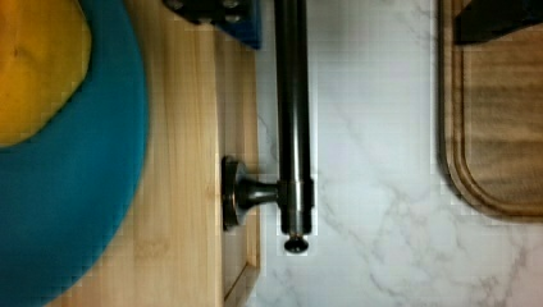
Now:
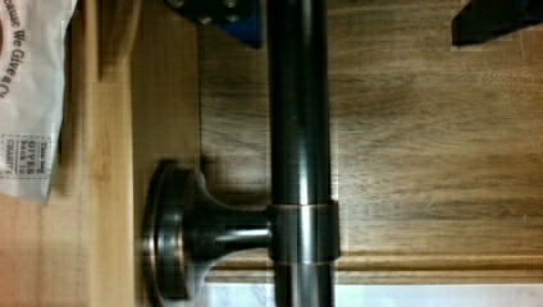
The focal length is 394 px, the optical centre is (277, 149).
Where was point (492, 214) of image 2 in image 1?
out of view
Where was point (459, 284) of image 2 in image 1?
out of view
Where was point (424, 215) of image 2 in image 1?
out of view
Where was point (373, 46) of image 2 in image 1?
out of view
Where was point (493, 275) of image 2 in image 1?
out of view
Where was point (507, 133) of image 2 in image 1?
out of view
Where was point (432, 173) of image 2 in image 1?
out of view
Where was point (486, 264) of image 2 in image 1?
out of view
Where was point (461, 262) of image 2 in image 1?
out of view
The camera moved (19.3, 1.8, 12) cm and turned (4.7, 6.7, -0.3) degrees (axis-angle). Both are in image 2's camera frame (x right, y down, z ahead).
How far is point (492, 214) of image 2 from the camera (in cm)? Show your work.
In image 1: out of view, so can't triangulate
Depth ~ 20.2 cm
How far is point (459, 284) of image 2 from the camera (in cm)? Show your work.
In image 1: out of view, so can't triangulate
Depth ~ 20.3 cm
